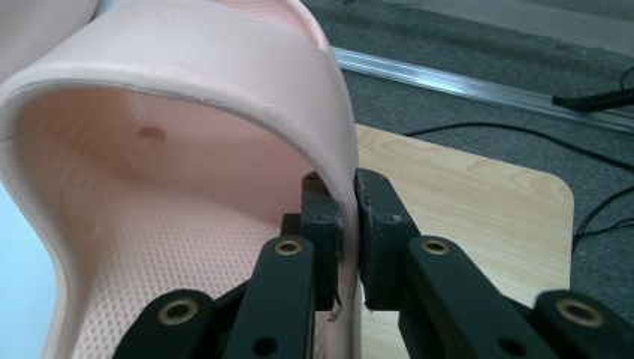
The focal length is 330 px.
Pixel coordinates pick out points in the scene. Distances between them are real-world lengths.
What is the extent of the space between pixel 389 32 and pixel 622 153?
90.7 centimetres

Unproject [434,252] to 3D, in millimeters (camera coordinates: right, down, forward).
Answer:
(25, 16, 69)

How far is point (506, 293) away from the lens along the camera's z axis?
0.292m

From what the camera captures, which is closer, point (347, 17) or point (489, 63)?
point (489, 63)

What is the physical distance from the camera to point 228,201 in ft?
0.539

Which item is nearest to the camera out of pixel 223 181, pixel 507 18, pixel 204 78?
pixel 204 78

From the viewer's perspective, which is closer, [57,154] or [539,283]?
[57,154]

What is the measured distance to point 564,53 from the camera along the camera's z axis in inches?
48.25

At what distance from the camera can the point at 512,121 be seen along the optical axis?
1.116 m

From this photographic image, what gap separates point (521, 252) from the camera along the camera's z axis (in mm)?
305

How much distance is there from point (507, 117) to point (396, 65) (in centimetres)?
43.6

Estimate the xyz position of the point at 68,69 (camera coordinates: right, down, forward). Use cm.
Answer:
(-5.5, -2.4, 7.2)

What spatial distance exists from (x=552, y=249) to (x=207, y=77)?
35.1 cm

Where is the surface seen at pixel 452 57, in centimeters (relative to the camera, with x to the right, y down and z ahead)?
(52.4, -46.8, 124.7)

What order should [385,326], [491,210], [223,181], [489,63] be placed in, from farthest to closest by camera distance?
[489,63] → [491,210] → [385,326] → [223,181]

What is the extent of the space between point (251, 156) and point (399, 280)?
114 millimetres

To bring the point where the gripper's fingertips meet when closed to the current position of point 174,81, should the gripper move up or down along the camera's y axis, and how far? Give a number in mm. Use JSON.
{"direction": "up", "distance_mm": 28}

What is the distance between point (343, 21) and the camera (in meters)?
1.352

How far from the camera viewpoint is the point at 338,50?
1.291 metres

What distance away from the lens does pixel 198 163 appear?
16.8 cm

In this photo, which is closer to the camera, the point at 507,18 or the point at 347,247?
the point at 347,247

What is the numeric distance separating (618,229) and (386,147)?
1.033 meters

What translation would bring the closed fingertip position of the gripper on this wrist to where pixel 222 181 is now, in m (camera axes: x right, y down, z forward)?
(-0.057, -0.005, 0.055)

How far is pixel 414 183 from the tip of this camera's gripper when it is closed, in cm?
24.6

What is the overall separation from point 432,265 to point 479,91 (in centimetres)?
128.9

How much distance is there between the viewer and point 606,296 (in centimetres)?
89.2

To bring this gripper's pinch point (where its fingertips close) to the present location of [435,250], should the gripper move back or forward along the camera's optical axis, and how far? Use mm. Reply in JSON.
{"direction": "back", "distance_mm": 41}
